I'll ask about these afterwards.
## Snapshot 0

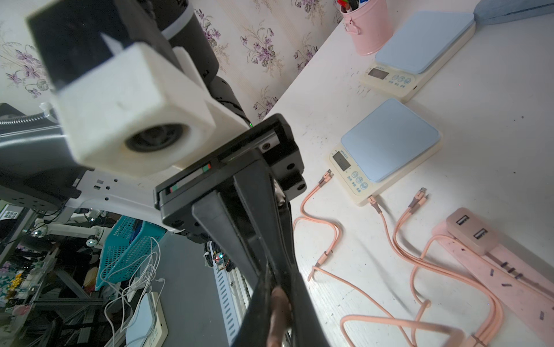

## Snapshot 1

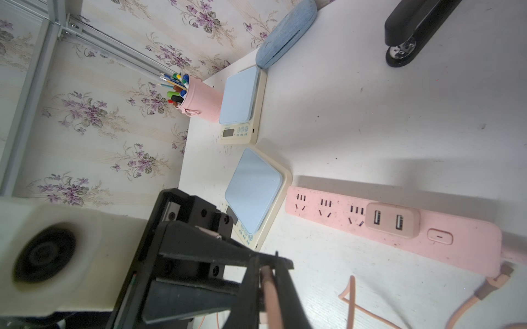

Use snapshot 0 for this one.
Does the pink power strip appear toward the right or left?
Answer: Right
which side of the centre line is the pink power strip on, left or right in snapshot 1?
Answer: Right
